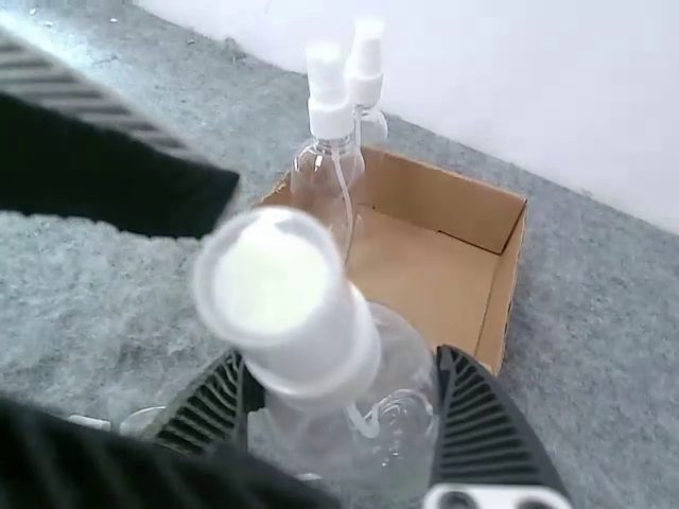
Compare the depth of the point at <286, 102> and the point at <410, 199>; which is closer to the camera? Answer in a sentence. Answer: Of the point at <410, 199> and the point at <286, 102>, the one nearer the lens is the point at <410, 199>.
Quick one: depth of the point at <414, 217>, in cm? Answer in a sentence. Answer: The picture puts the point at <414, 217> at a depth of 44.7 cm.
Between the point at <79, 280> and the point at <357, 365>, which is nearer the lens? Answer in a sentence. Answer: Comparing the point at <357, 365> and the point at <79, 280>, the smaller distance from the camera belongs to the point at <357, 365>.
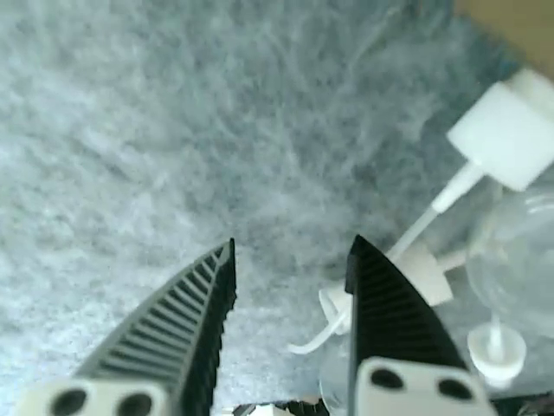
Compare the depth of the point at <8, 315> and the point at <406, 346>; which is closer to the camera? Answer in a sentence. Answer: Of the point at <406, 346> and the point at <8, 315>, the one nearer the lens is the point at <406, 346>.
Quick one: depth of the point at <391, 329>, in cm? Answer in a sentence. Answer: The picture puts the point at <391, 329> at a depth of 9.2 cm.
Between the point at <374, 315> and the point at <77, 402>, which is nearer the lens? Answer in a sentence. Answer: Comparing the point at <77, 402> and the point at <374, 315>, the smaller distance from the camera belongs to the point at <77, 402>.
